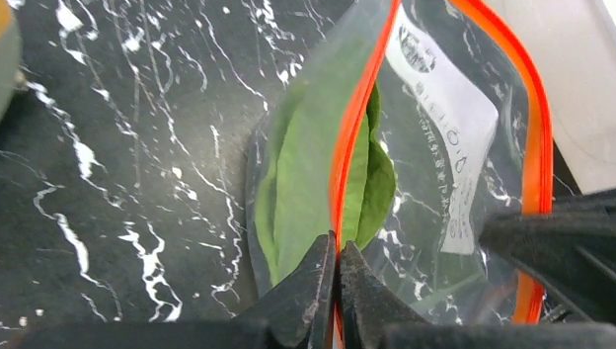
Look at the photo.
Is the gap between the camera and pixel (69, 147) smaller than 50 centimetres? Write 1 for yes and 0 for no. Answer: 1
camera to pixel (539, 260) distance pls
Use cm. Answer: 16.3 centimetres
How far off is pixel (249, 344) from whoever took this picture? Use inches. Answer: 1.6 inches
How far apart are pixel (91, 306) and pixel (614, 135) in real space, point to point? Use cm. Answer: 46.3 centimetres
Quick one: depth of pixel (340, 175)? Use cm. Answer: 14.5 centimetres
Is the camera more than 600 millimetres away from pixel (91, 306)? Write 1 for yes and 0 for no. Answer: 0
